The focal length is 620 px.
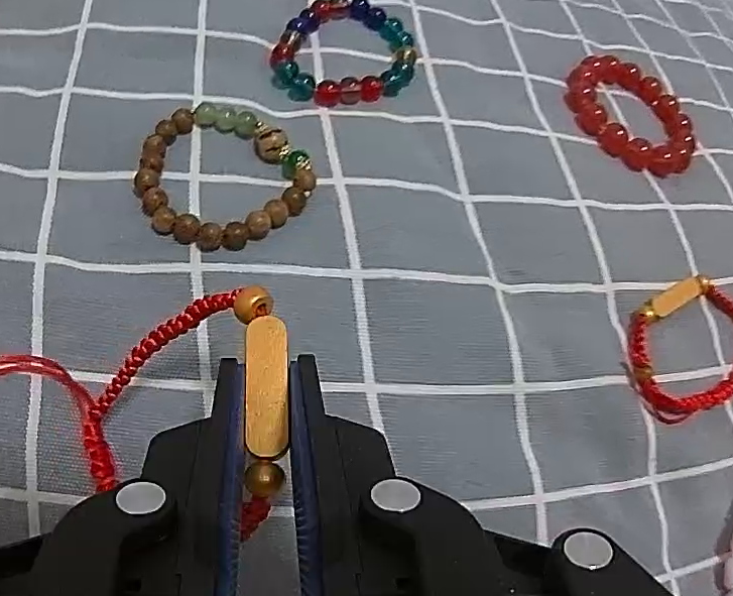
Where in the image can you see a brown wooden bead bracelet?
(224, 175)

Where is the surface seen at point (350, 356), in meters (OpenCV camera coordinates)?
(-0.005, 0.017, 0.184)

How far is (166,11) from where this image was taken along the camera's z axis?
231mm

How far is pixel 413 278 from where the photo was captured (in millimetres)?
201

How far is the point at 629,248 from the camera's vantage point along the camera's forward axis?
0.760 feet

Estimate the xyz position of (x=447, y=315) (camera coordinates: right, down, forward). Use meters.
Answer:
(0.026, 0.006, 0.199)

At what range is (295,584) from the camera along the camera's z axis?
15.4 cm

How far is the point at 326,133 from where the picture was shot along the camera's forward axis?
0.222 metres

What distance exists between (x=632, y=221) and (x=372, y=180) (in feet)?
0.367

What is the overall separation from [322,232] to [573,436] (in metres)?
0.107

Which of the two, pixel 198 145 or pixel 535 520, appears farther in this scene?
pixel 198 145

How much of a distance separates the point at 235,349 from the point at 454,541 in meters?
0.118

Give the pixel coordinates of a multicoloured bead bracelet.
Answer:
(344,64)

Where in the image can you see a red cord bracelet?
(266, 394)

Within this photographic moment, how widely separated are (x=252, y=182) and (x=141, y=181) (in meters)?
0.037

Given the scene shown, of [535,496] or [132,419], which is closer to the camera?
[132,419]

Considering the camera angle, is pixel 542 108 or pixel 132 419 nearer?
pixel 132 419

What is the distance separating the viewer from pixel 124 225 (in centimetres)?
18.4

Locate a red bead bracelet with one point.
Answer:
(627, 114)

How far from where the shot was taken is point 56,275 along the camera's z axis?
0.170 m

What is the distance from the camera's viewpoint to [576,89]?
0.267 meters
